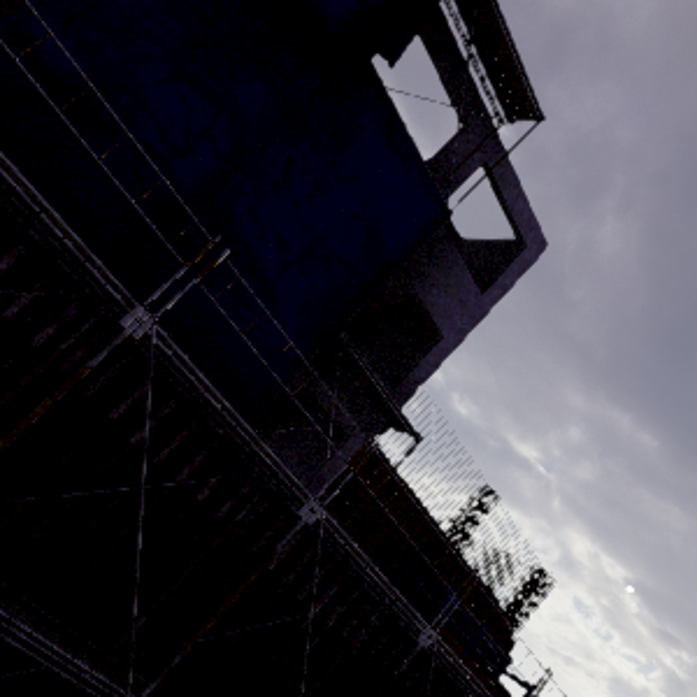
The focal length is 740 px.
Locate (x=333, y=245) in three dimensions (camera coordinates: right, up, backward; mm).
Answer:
(-248, 2164, -16991)

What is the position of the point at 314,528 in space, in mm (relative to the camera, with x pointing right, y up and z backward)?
(-605, -3476, -13930)

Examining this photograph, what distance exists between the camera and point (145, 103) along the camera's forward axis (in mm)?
14539

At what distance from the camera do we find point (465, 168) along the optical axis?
825 inches

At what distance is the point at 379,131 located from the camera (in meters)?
17.3

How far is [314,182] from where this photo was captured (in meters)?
16.6

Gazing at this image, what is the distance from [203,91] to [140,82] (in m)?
1.17

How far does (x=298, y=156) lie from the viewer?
16.3m

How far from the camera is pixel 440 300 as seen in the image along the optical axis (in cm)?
2110

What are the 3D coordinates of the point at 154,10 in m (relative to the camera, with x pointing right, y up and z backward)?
(-3.31, 5.80, -14.48)

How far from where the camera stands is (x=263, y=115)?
1580 centimetres

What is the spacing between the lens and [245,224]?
622 inches

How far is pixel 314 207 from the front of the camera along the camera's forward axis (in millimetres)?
16659
